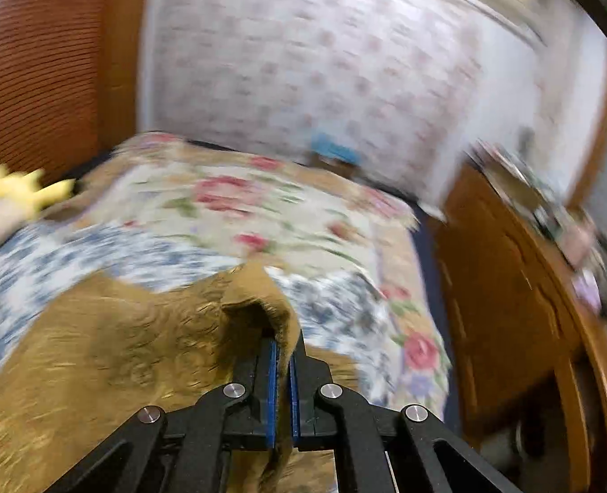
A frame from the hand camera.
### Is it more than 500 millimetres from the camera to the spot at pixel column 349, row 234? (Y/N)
Y.

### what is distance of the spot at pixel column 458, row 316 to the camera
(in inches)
52.4 inches.

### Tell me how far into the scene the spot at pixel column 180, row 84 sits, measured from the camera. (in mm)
1666 millimetres.

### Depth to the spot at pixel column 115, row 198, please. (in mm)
825 millimetres.

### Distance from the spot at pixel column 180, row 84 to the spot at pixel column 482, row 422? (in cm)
265.7 centimetres.

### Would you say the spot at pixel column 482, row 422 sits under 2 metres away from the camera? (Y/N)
Y.

